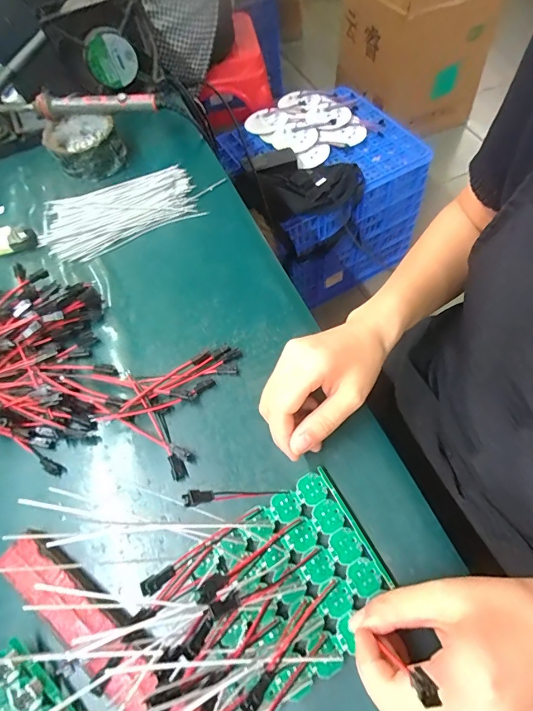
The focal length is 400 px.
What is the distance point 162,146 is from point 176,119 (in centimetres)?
5.0

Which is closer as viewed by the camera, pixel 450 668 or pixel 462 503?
pixel 450 668

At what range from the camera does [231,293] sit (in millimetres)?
405

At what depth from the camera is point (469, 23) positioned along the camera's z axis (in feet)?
4.09

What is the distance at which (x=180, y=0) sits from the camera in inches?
40.76

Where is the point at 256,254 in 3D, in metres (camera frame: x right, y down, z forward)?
(-0.010, -0.105, 0.420)

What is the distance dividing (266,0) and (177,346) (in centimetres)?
180.7

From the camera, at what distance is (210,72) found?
1115mm

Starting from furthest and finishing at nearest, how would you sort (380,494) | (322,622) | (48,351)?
1. (48,351)
2. (380,494)
3. (322,622)

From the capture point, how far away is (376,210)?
1.02 metres

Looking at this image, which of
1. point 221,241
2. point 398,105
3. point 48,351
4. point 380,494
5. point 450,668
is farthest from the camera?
point 398,105

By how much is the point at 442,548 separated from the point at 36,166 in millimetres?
620

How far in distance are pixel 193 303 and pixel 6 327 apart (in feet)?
0.54

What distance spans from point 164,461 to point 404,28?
151.8 cm

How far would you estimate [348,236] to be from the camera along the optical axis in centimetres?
104.1

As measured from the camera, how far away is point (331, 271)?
1133 millimetres

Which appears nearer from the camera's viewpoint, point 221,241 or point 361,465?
point 361,465

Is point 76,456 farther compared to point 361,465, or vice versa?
point 76,456

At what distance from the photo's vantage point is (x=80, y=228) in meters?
0.46

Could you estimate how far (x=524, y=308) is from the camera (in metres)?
0.25

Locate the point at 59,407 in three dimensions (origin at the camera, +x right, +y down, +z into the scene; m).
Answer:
(-0.172, 0.043, 0.349)

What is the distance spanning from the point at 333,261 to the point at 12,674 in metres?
1.01

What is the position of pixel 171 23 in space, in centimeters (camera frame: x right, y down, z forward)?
(-23.3, -82.2, 100.4)
